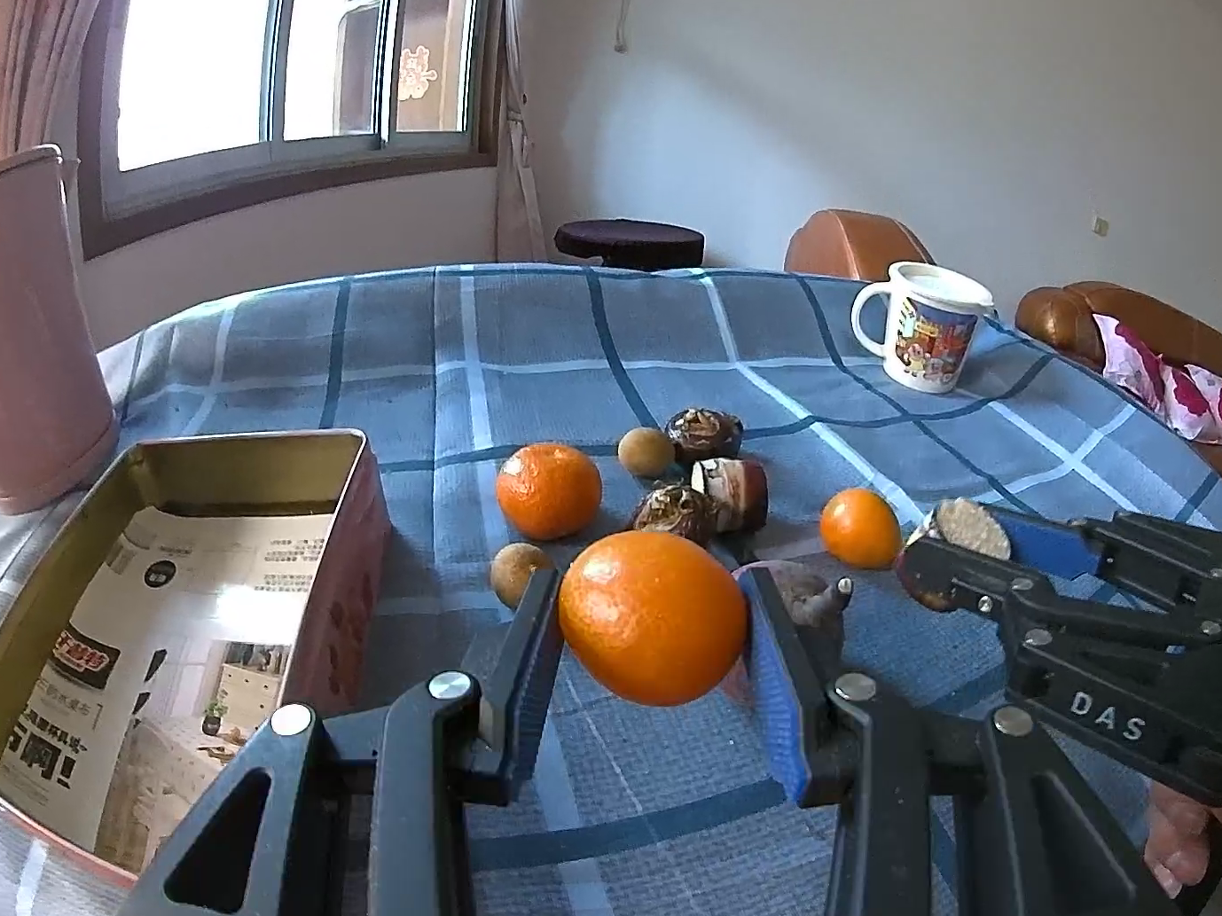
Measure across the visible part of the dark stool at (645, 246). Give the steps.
Real size ~ 59.5 cm
Edges: (555, 235), (703, 253)
Apparent size = sqrt((703 - 555)**2 + (253 - 235)**2) = 149 px
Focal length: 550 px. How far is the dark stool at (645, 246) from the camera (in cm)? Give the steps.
Depth = focal length * real size / apparent size = 550 * 59.5 / 149 = 219.6 cm
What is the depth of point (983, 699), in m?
0.168
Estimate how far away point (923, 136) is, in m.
2.007
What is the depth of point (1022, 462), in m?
0.338
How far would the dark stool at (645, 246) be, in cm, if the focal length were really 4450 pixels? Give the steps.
Depth = focal length * real size / apparent size = 4450 * 59.5 / 149 = 1777.0 cm
